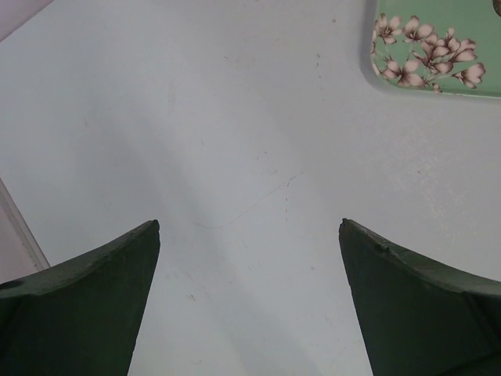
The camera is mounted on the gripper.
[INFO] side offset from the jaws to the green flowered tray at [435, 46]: 0.22 m right.
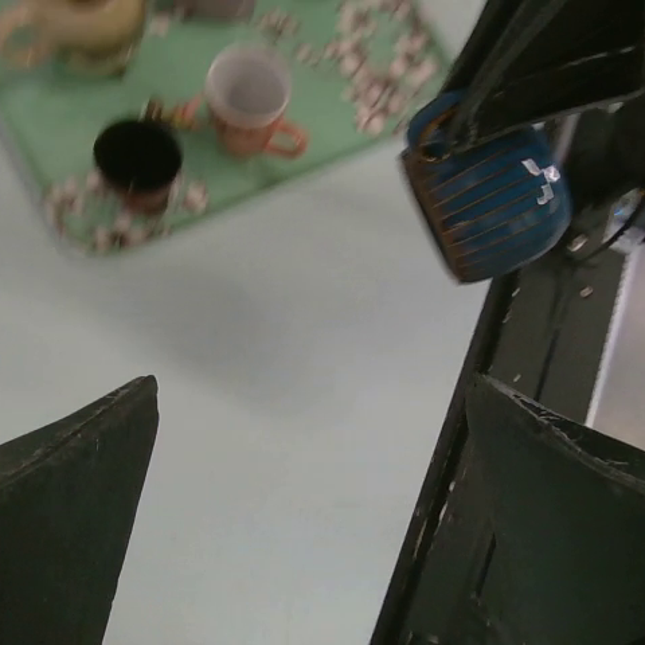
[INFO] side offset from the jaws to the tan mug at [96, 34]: 0.18 m left.
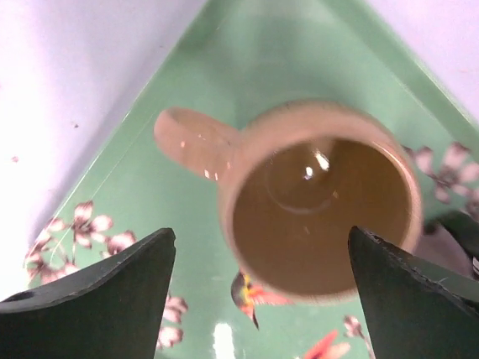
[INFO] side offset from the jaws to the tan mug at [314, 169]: 0.04 m right.
